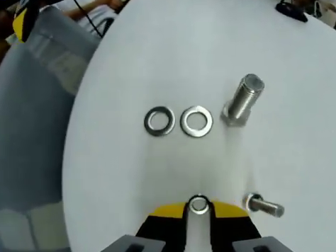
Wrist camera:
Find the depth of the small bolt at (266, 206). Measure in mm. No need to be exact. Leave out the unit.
84
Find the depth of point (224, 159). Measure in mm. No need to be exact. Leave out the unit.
143
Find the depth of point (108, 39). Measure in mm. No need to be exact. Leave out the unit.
251
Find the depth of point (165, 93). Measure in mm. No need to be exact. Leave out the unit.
180
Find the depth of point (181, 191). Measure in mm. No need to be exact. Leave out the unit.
140
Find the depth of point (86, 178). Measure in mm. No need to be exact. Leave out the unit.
163
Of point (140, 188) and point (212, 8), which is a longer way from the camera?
point (212, 8)
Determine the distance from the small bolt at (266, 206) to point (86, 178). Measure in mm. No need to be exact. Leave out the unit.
196
